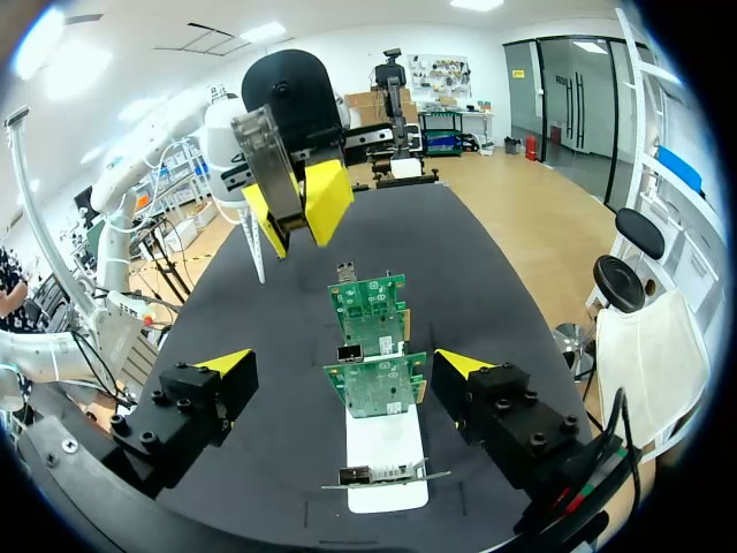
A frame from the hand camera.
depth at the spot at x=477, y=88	2.833m.
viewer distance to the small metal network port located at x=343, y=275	0.204m.
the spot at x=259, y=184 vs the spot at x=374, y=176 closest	The spot at x=259, y=184.
